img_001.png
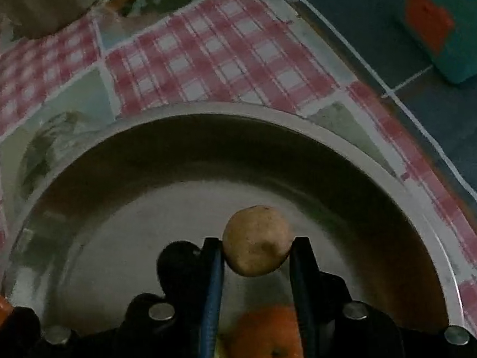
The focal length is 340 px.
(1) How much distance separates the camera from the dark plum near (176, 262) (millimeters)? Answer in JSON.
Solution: {"result_mm": 147}
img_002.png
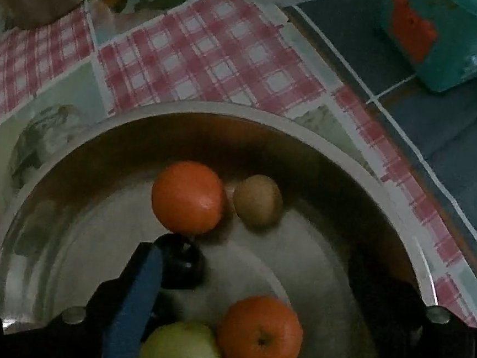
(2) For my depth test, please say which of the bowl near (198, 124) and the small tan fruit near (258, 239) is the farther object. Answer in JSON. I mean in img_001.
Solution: {"result": "bowl"}
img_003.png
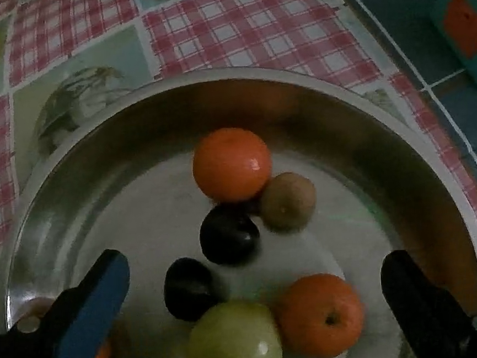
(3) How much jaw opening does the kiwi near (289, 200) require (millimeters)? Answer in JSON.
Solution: {"result_mm": 26}
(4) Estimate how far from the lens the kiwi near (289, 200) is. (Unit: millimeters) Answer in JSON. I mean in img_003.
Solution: {"result_mm": 150}
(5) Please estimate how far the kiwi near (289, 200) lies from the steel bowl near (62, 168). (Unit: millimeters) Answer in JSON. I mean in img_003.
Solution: {"result_mm": 116}
